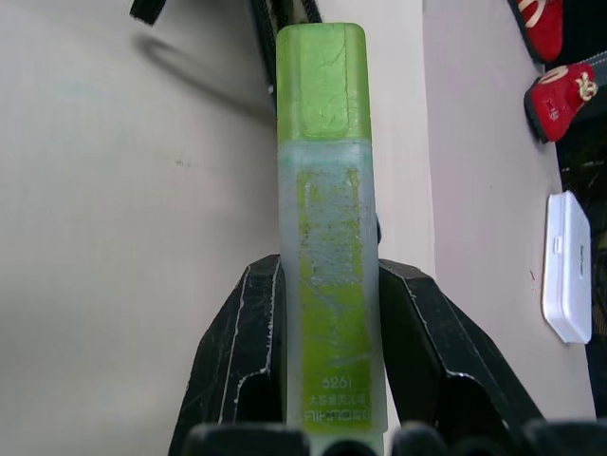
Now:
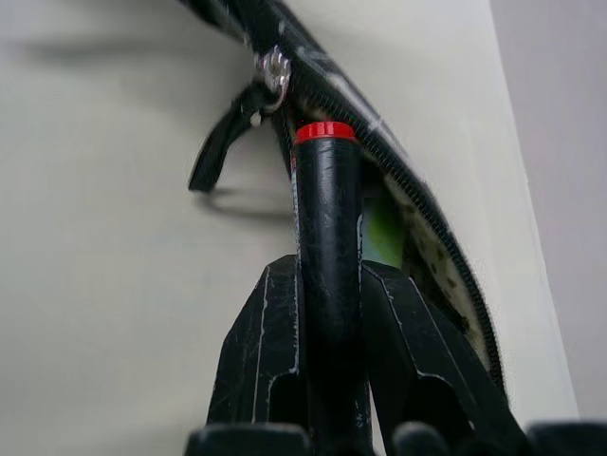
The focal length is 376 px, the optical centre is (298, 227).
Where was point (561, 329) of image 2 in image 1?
hidden
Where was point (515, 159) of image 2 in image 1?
[417, 151]
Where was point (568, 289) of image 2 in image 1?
[445, 274]
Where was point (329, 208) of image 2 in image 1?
moved
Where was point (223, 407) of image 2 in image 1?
on the gripper
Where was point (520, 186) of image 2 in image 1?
[418, 174]
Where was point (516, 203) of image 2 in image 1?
[413, 186]
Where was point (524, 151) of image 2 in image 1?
[425, 149]
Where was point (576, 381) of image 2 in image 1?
hidden
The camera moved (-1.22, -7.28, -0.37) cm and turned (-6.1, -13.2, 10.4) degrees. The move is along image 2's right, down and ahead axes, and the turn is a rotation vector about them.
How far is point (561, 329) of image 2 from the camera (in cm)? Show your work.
In image 1: hidden, so can't triangulate
Depth by eye ≈ 28.6 cm
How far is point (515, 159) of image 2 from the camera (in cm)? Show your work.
In image 1: (417, 151)
Lens distortion: small
With the camera's turn undone = (417, 151) rotated by (6.1, 13.2, -10.4) degrees = (505, 66)
Parallax in y = 66 - 159 = -93 px
Pixels from centre = 66 - 227 = -161 px
Depth = (focal length * move down - pixels from centre * move ahead) / parallax = (376 * (-7.28) - (-161) * (-0.37)) / (-93) = (-2737.28 - 59.57) / (-93) = -2796.85 / (-93) = 30.1 cm
